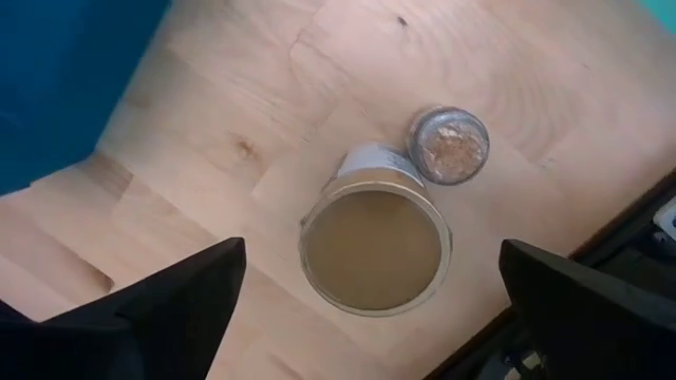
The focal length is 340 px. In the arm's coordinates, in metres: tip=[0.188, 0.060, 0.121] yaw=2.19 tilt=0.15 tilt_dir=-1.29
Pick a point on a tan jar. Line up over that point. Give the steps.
Tan jar: pixel (375, 248)
Going straight down, the gripper lands at: (377, 219)
Offset right in the image ≈ -0.001 m
Offset up in the image ≈ -0.012 m
Image right, in the arm's axes = (cos(yaw), sin(yaw)) = (cos(2.19), sin(2.19)) = (-0.580, 0.814)
Image up, in the arm's axes = (-sin(yaw), cos(yaw)) = (-0.814, -0.580)
Move = offset right × image right + offset up × image up = -0.001 × (-0.580, 0.814) + (-0.012) × (-0.814, -0.580) = (0.010, 0.006) m
Goal = tip + move = (0.188, 0.060) + (0.010, 0.006) = (0.198, 0.066) m
Length of the move = √(0.010² + 0.006²) = 0.012 m
Lined up before moving (within 0.02 m)? 0.012 < 0.02, so yes
